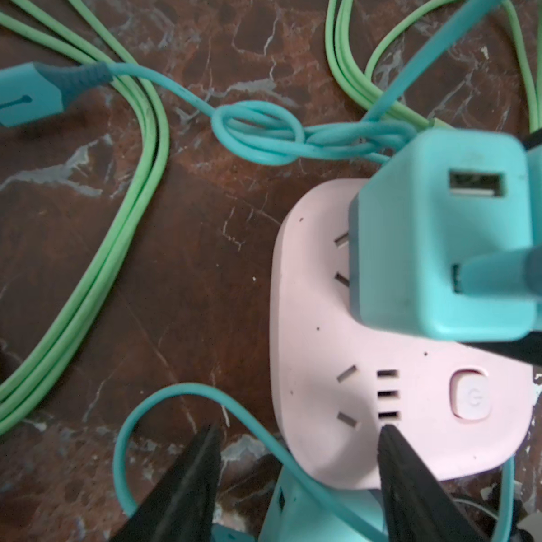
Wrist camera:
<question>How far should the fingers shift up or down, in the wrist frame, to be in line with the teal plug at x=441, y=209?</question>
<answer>7.1 centimetres up</answer>
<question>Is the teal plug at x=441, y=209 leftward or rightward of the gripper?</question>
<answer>right</answer>
